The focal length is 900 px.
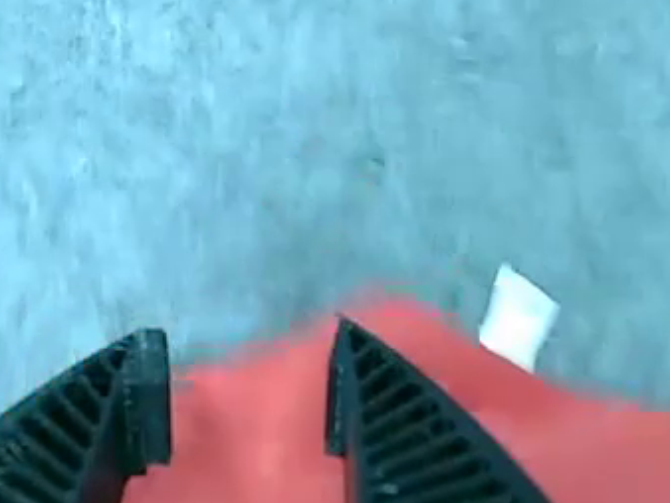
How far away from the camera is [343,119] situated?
0.167m

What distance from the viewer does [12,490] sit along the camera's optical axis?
0.306 ft

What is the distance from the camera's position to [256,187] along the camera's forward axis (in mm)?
165

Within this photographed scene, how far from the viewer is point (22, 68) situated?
5.95 inches

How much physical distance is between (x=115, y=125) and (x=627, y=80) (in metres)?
0.097

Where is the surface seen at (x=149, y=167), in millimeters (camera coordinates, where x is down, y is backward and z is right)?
(-15, -159, -33)

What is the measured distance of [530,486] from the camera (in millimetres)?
100

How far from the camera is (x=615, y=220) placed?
0.602 feet

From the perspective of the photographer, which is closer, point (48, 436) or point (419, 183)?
point (48, 436)

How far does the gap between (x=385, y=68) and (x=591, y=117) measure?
0.041 m

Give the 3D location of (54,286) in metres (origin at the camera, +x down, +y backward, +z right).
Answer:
(0.006, -0.156, -0.050)

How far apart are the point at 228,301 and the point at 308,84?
0.140ft

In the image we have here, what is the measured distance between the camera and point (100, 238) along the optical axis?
0.158 m

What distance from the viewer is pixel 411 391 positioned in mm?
118

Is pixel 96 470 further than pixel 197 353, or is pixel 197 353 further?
pixel 197 353

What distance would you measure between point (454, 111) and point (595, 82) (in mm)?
28
